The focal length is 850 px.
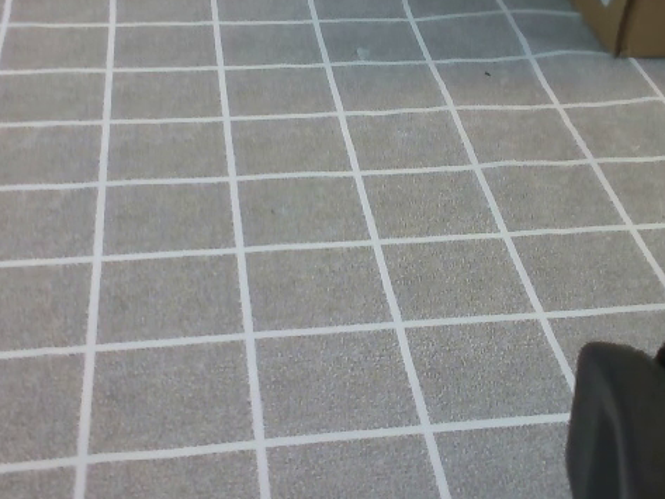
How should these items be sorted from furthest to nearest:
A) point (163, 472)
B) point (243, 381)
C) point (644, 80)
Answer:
point (644, 80) → point (243, 381) → point (163, 472)

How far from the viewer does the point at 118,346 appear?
264mm

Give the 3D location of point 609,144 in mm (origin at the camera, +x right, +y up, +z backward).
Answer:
(115, 44, -357)

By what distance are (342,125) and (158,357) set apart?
0.455 ft

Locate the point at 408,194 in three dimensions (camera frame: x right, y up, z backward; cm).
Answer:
(2.9, 2.1, -32.5)

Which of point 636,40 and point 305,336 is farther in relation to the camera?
point 636,40

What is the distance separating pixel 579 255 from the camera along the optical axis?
1.006 ft

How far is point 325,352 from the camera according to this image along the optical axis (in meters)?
0.27

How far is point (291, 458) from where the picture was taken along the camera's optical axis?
0.784ft

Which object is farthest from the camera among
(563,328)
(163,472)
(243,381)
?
(563,328)

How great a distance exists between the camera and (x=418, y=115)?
36.3 centimetres

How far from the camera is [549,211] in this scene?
1.062 feet

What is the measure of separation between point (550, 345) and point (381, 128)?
0.406ft

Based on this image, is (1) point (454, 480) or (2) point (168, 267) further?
(2) point (168, 267)

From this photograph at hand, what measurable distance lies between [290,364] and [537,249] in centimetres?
10.4

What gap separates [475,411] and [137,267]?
0.398 feet

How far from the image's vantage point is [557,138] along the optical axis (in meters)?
0.36

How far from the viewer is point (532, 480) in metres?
0.24

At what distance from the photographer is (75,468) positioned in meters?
0.23

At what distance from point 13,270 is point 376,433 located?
5.21 inches

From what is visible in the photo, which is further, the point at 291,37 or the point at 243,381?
the point at 291,37

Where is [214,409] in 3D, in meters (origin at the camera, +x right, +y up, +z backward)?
(-0.034, -0.047, -0.249)

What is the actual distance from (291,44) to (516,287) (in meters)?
0.17
